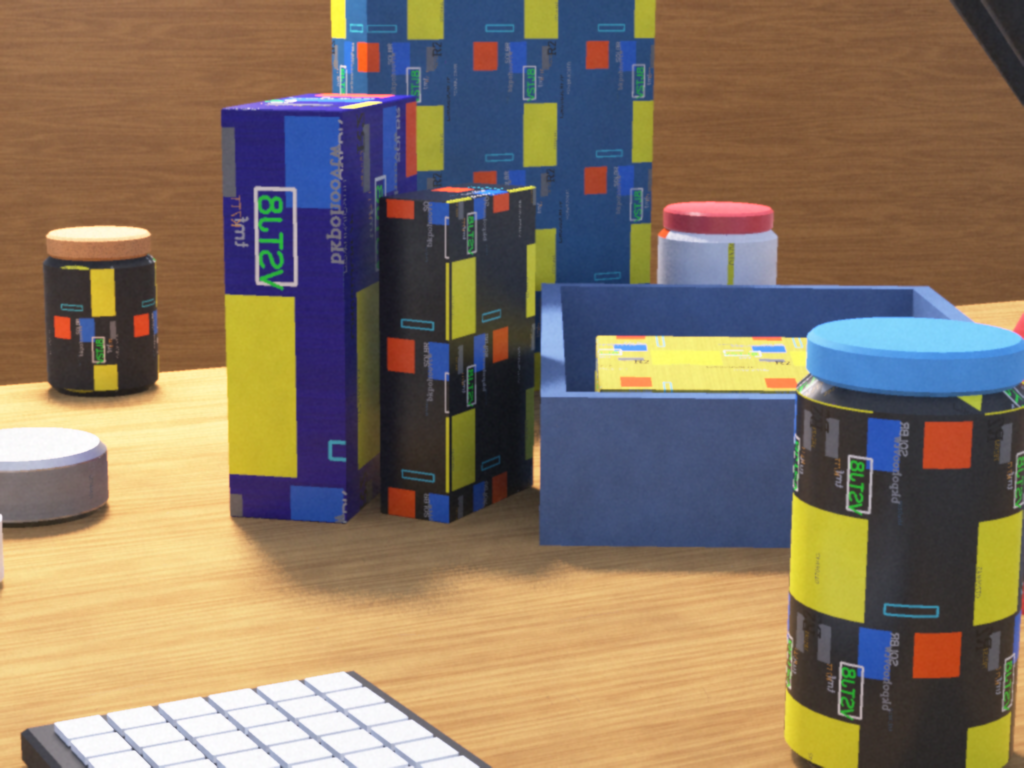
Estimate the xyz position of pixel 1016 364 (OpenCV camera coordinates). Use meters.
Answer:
(0.169, -0.007, 0.664)

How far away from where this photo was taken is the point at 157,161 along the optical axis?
4.060 meters

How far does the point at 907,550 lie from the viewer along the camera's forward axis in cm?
66.0

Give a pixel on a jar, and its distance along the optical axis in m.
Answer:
(906, 545), 0.660 m

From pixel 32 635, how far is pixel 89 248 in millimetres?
509

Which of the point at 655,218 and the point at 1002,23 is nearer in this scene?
the point at 1002,23

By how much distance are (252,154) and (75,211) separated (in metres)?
3.158

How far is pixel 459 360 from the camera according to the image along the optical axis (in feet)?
3.321

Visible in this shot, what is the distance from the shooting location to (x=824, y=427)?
670mm

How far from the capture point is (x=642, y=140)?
1.361 meters

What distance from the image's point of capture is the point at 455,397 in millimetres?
1012

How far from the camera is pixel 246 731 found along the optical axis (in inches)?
27.30

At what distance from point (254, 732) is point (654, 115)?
3648 mm

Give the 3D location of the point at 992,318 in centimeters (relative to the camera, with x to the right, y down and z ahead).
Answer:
(40.4, -5.5, 167.2)

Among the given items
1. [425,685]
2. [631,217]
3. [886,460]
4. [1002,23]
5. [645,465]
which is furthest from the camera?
[631,217]

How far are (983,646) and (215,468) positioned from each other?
1.868ft

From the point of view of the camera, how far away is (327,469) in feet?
3.329

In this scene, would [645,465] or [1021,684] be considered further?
[645,465]
